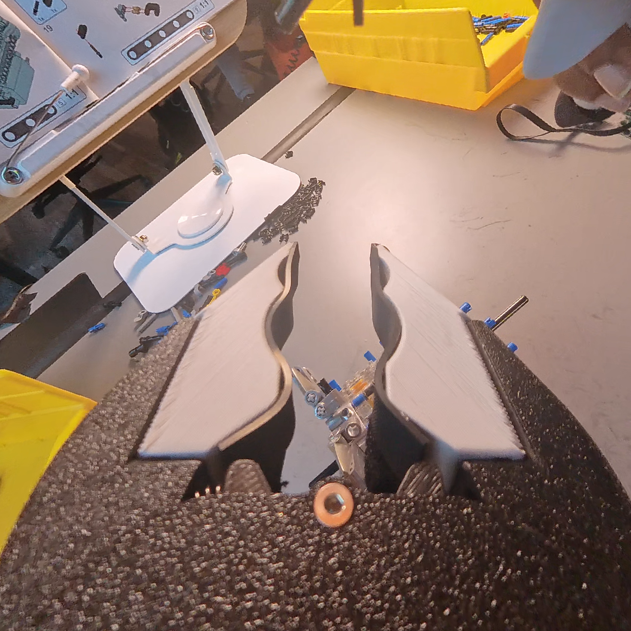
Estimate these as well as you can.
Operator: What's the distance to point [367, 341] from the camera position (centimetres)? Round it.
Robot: 27 centimetres
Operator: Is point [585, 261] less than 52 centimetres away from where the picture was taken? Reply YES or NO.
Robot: YES
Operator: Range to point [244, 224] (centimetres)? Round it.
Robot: 39 centimetres
